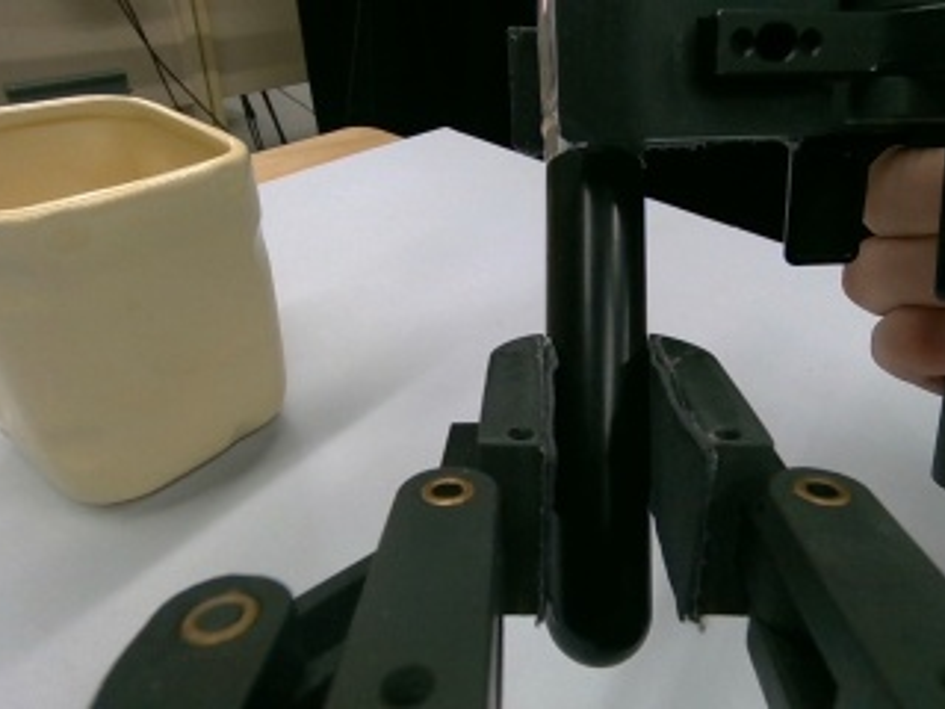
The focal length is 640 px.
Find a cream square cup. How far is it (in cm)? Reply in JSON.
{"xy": [90, 276], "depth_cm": 16.7}
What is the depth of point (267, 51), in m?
1.484
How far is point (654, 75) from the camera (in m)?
0.075
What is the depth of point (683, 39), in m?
0.075
